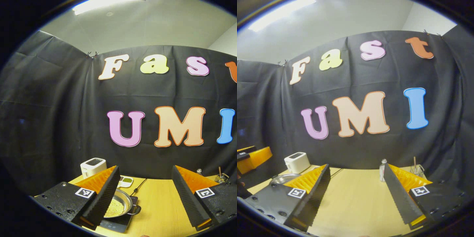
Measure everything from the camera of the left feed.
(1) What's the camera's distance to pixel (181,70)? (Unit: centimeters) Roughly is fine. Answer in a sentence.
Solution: The range from the camera to pixel (181,70) is 59 centimeters.
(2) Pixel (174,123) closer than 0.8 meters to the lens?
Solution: Yes.
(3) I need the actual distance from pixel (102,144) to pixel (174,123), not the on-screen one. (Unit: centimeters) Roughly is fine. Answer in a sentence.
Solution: The distance separating pixel (102,144) and pixel (174,123) is roughly 59 centimeters.
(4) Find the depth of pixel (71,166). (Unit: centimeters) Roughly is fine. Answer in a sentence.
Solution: The estimated depth of pixel (71,166) from the camera is 85 centimeters.
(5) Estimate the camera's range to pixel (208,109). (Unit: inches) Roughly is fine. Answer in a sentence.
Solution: The camera is separated from pixel (208,109) by 20 inches.
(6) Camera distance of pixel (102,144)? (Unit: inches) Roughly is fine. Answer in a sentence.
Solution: From the lens, pixel (102,144) is about 34 inches away.
